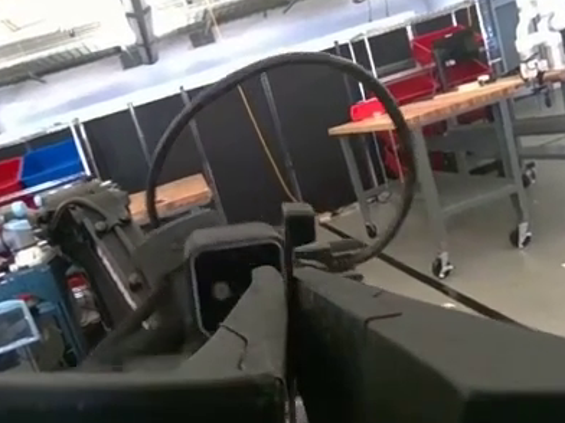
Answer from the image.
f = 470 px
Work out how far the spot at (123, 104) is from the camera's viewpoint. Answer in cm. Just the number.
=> 452.9
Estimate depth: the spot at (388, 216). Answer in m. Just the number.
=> 4.409
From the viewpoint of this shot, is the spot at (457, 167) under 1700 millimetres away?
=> no
